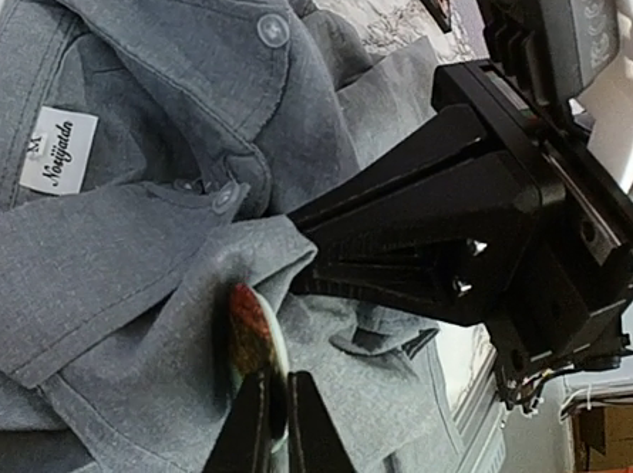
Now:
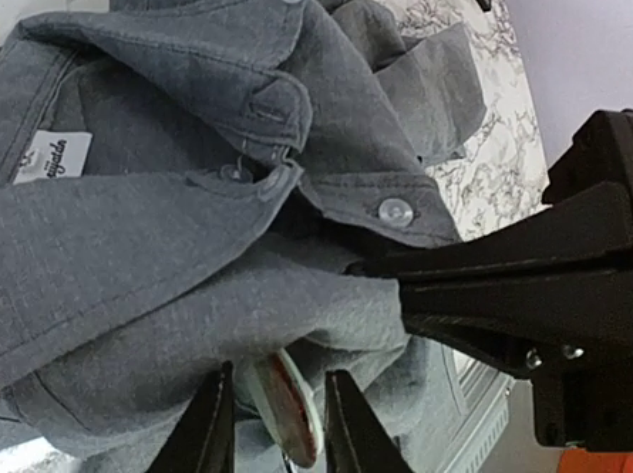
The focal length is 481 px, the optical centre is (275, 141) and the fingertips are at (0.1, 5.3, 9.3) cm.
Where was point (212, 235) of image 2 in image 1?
[177, 243]
